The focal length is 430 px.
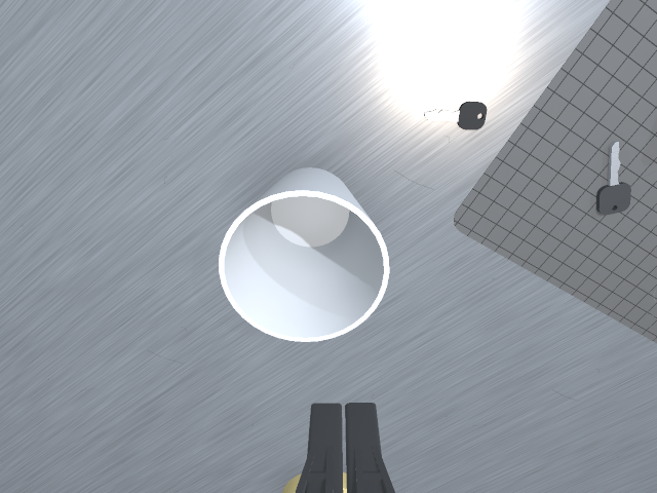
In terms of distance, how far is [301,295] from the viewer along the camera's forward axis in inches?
10.93

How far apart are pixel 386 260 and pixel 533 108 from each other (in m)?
0.161

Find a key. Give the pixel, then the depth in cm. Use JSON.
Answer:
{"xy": [462, 115], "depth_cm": 28.8}

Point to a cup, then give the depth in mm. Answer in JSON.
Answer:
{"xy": [304, 260], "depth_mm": 311}

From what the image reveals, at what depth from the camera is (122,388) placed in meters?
0.389

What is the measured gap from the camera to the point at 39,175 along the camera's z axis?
30.7 cm

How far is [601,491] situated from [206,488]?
16.33 inches

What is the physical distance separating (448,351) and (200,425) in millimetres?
243

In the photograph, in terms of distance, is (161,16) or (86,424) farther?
(86,424)

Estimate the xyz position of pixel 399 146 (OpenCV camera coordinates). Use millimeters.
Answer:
(50, -70, 300)

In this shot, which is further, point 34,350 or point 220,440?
point 220,440

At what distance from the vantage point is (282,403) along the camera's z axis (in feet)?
1.304

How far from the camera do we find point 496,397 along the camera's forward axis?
1.301ft

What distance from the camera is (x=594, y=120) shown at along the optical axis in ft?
0.960

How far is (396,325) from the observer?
362mm

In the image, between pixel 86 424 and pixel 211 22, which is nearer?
pixel 211 22

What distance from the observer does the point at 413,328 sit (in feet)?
1.192

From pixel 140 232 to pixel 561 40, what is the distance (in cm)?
32.0

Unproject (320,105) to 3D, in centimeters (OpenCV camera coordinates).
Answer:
(-0.5, -9.5, 28.8)
